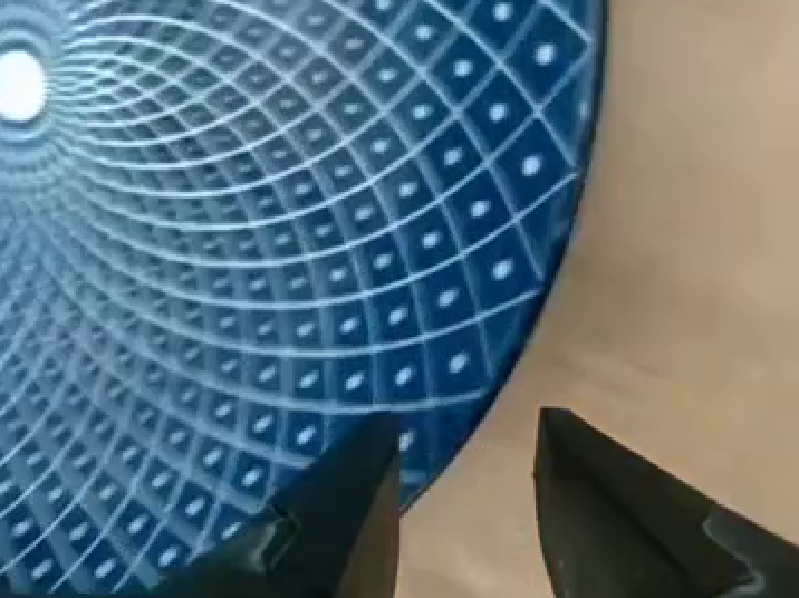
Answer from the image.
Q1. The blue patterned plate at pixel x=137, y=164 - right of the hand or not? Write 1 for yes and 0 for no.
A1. 0

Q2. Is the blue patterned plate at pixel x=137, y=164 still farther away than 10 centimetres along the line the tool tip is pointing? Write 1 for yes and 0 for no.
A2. 0

